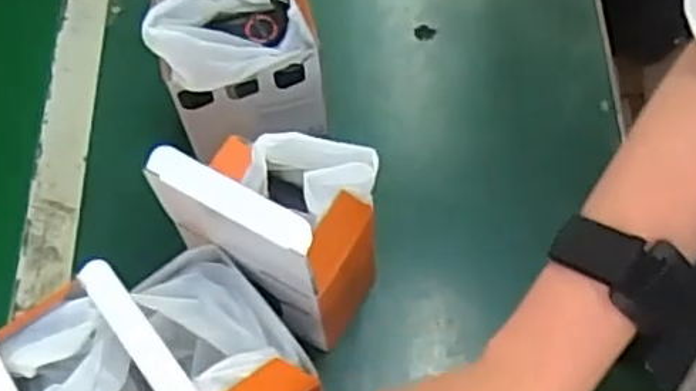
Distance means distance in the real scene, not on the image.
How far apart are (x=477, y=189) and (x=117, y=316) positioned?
0.304 meters

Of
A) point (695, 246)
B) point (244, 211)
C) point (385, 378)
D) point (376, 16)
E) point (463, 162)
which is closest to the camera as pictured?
point (695, 246)

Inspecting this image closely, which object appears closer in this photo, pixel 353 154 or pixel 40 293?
pixel 353 154

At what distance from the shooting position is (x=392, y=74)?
0.642 metres

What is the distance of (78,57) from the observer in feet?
2.200

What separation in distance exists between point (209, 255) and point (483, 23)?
12.62 inches

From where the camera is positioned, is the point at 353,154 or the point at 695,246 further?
the point at 353,154

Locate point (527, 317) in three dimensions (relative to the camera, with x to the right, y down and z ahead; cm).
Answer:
(8.2, 5.6, 38.5)

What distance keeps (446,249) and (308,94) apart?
145mm

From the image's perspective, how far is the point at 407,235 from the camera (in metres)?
0.589

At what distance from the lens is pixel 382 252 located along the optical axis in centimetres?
58.5

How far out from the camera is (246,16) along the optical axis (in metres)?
0.553

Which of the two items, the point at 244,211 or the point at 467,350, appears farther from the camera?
the point at 467,350

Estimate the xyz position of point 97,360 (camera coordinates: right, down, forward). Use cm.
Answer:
(-12.2, 8.0, 40.3)

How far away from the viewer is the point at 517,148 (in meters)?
0.614

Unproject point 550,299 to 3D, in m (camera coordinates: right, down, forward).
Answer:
(0.091, 0.047, 0.379)

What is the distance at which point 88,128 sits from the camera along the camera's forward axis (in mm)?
636

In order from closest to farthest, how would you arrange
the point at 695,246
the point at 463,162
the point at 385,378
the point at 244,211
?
1. the point at 695,246
2. the point at 244,211
3. the point at 385,378
4. the point at 463,162

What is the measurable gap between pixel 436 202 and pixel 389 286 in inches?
2.80

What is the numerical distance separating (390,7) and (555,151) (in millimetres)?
178

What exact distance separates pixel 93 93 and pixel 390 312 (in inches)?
11.50

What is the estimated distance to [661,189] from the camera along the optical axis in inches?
14.46

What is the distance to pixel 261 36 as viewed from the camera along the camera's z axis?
1.784ft
